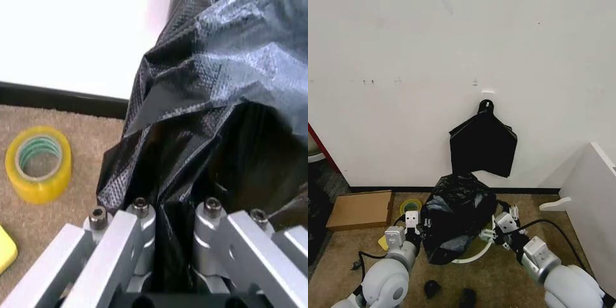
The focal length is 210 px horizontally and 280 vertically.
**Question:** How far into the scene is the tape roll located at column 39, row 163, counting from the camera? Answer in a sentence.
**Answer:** The tape roll located at column 39, row 163 is at a depth of 43.8 cm.

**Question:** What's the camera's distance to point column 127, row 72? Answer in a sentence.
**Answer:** The camera sees point column 127, row 72 at a depth of 47.1 cm.

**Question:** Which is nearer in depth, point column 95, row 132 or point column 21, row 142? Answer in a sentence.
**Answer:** Point column 95, row 132 and point column 21, row 142 differ in depth, and the closer of them is point column 21, row 142.

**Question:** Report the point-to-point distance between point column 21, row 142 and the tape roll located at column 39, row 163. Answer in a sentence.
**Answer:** Between point column 21, row 142 and the tape roll located at column 39, row 163, the distance is 4.7 cm.

